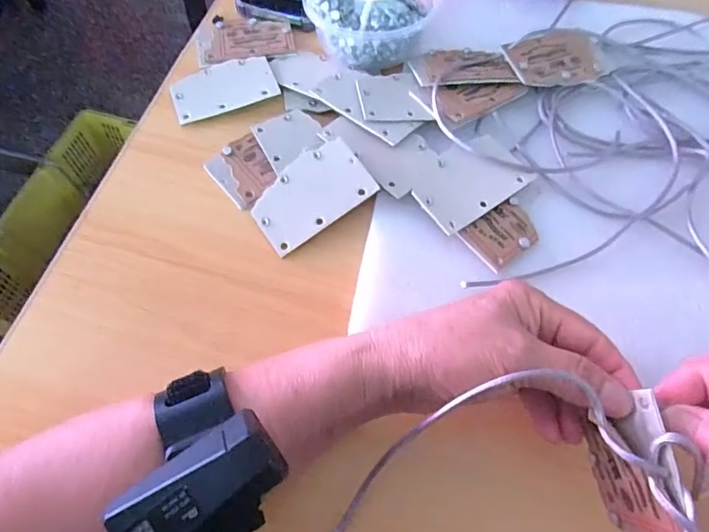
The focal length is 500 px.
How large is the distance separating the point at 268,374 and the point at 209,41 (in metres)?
0.33

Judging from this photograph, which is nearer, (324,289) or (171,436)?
(171,436)

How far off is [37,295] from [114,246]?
5.8 centimetres

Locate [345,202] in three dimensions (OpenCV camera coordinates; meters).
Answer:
(-0.007, -0.045, 0.350)

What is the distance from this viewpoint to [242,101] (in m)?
0.41

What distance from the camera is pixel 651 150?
0.39m

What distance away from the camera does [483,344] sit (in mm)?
238

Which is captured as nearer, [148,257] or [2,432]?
[2,432]

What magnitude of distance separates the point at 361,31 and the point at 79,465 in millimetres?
351

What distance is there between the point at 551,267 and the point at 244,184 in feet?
0.74

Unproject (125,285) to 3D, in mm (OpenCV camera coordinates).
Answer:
(-155, 13, 329)

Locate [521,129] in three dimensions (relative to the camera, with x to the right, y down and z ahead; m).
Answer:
(0.128, -0.106, 0.392)

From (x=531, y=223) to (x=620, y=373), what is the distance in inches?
5.39

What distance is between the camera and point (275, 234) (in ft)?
1.14

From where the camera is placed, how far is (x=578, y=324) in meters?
0.26

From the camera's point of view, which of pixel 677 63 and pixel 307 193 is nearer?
pixel 307 193

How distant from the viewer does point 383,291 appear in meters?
0.33

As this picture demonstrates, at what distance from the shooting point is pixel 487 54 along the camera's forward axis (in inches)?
16.77

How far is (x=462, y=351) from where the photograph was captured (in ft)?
0.78

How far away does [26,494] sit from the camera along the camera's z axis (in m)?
0.21

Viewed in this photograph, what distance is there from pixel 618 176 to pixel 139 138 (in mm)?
363

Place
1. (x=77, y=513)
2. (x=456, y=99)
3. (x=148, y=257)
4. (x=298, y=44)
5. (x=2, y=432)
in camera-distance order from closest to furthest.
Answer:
1. (x=77, y=513)
2. (x=2, y=432)
3. (x=148, y=257)
4. (x=456, y=99)
5. (x=298, y=44)

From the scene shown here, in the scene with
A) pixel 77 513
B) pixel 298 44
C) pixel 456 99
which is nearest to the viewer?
pixel 77 513
